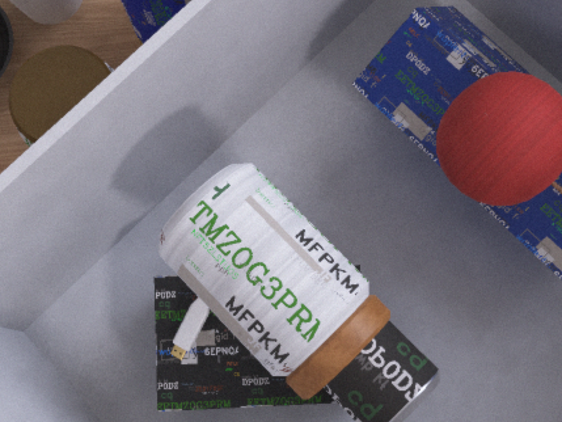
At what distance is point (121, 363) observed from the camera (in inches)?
23.65

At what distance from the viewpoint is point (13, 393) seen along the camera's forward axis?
463 mm

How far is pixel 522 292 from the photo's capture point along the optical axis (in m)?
0.61

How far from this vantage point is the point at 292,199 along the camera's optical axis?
620 millimetres

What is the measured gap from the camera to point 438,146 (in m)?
0.49

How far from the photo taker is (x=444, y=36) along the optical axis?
526mm

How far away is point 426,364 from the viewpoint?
1.619 feet

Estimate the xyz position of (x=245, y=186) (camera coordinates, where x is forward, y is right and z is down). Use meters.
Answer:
(0.440, -0.017, -0.012)

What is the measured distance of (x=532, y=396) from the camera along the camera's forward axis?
23.35 inches

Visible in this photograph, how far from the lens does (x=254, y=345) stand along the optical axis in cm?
43.9
